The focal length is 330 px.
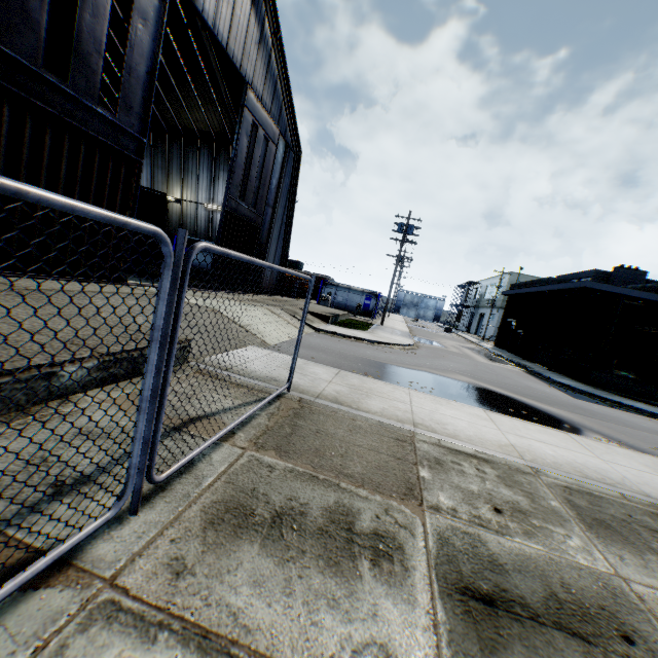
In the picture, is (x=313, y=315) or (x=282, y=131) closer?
(x=313, y=315)

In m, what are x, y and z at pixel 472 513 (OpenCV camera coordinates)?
(1.59, 2.05, 3.65)

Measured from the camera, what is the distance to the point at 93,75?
9.30 metres

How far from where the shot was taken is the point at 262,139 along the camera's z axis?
19.0 meters

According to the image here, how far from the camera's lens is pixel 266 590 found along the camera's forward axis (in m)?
2.20

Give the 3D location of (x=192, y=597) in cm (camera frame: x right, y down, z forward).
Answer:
(-85, 167, 204)

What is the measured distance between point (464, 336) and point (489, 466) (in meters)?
40.7

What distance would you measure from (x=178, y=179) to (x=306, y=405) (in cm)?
2862

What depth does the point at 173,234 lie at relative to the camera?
2919cm

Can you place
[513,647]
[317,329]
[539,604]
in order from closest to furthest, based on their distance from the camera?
1. [513,647]
2. [539,604]
3. [317,329]

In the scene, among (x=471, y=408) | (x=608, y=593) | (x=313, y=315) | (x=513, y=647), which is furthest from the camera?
(x=313, y=315)

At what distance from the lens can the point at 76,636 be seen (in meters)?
1.71

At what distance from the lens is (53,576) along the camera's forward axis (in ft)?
6.50

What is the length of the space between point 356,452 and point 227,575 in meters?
2.42

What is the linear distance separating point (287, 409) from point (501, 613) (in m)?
3.58

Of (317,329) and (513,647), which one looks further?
(317,329)

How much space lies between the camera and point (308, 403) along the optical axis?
5.84 meters

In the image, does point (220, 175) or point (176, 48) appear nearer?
point (176, 48)

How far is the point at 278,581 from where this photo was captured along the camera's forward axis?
2289 millimetres

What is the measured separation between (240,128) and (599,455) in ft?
62.1

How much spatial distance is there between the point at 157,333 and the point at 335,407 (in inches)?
162

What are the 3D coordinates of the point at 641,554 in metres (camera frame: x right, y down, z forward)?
(3.43, 2.48, 3.61)

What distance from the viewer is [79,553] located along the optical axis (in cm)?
216
